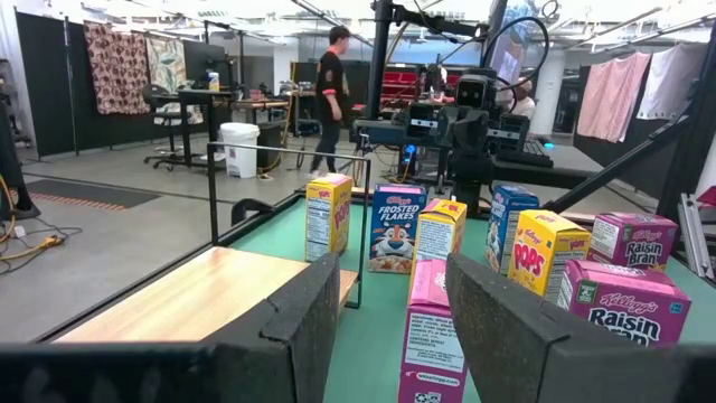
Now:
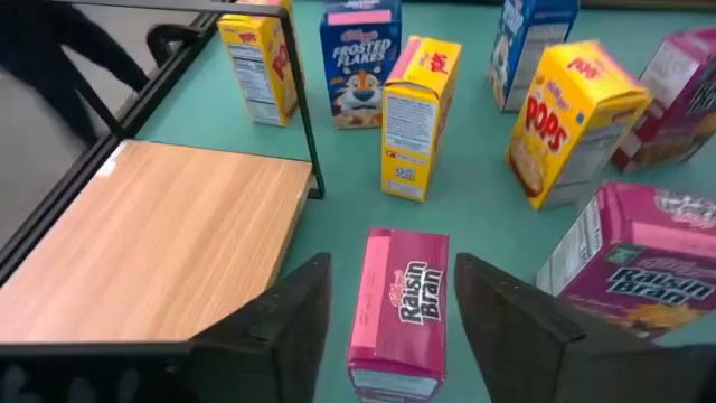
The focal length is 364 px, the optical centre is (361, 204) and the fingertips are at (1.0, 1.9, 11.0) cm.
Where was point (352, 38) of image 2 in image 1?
[394, 201]
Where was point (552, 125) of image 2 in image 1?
[533, 257]
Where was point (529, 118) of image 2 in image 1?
[517, 259]
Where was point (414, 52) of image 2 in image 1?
[438, 202]
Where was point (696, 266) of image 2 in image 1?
[636, 300]
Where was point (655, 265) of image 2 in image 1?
[611, 303]
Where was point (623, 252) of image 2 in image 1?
[586, 289]
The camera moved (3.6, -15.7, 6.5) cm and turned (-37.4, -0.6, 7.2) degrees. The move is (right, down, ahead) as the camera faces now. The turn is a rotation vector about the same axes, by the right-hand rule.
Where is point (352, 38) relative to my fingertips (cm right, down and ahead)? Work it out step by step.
Match in image 1: (394, 201)
Lens distortion: small
Corrected for the turn = (394, 201) rotated by (37.4, 0.6, -7.2) degrees = (388, -85)
Shift in y = -85 − 38 = -123 px
Pixels from centre = -85 − 204 = -289 px
Depth = (focal length × move down − pixels from centre × move ahead) ÷ shift = (364 × (-15.7) − (-289) × 6.5) ÷ (-123) = (-5714.8 − (-1878.5)) ÷ (-123) = -3836.3 ÷ (-123) = 31.2 cm
Right of the camera = (x − centre x) × depth ÷ focal length = (352 − 361) × 31.2 ÷ 364 = -0.8 cm
Down from the camera = (y − centre y) × depth ÷ focal length = (38 − 204) × 31.2 ÷ 364 = -14.2 cm
From the fingertips = (right, down, depth) − fingertips = (-0.8, -14.2, 31.2) − (1.0, 1.9, 11.0) = (-1.8, -16.1, 20.2) cm
Would closing now pinch that exact spot? no
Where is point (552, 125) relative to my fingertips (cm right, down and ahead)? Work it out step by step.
Match in image 1: (533, 257)
Lens distortion: small
Corrected for the turn = (533, 257) rotated by (37.4, 0.6, -7.2) degrees = (554, -27)
Shift in y = -27 − 125 = -152 px
Pixels from centre = -27 − 204 = -231 px
Depth = (focal length × move down − pixels from centre × move ahead) ÷ shift = (364 × (-15.7) − (-231) × 6.5) ÷ (-152) = (-5714.8 − (-1501.5)) ÷ (-152) = -4213.3 ÷ (-152) = 27.7 cm
Right of the camera ≈ 14.7 cm
Down from the camera ≈ -6.1 cm
From the fingertips = (right, down, depth) − fingertips = (14.7, -6.1, 27.7) − (1.0, 1.9, 11.0) = (13.7, -8.0, 16.7) cm
Would closing now pinch that exact spot? no
